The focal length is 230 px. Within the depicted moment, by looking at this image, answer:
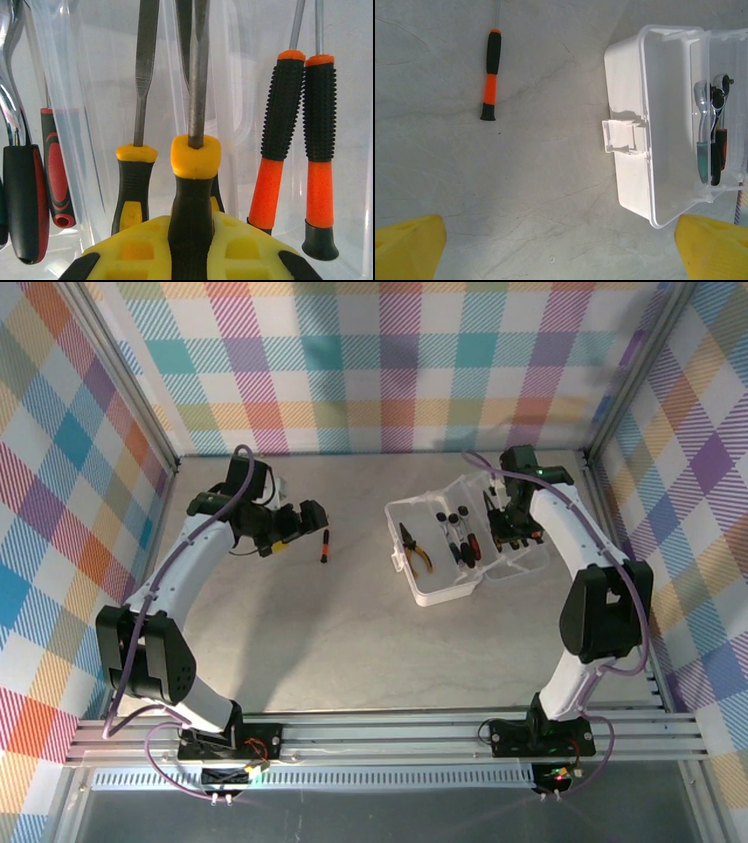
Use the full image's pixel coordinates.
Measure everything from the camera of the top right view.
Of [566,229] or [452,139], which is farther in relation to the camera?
[566,229]

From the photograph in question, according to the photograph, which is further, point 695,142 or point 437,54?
point 695,142

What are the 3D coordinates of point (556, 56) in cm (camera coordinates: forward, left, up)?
(28.6, 0.1, 10.6)

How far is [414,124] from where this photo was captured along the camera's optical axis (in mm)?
214

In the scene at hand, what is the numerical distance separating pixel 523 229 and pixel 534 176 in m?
0.069

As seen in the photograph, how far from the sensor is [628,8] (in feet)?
1.122

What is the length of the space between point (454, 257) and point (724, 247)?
0.846 feet

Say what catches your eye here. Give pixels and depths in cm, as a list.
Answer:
- case [632, 175]: 31.9 cm
- orange-and-black screwdriver [489, 76]: 23.9 cm

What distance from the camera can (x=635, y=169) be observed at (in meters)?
0.310

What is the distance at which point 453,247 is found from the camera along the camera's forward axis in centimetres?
24.3

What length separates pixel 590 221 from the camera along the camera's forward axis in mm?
344

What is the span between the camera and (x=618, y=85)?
1.006 feet

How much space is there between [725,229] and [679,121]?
34.2 cm

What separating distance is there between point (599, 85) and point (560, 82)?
64mm

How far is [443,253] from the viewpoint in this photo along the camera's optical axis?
0.238 m

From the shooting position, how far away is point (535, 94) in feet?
0.904

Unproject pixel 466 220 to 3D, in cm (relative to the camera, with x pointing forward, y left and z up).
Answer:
(24.8, 10.0, -8.7)

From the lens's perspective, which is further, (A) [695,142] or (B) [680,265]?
(B) [680,265]
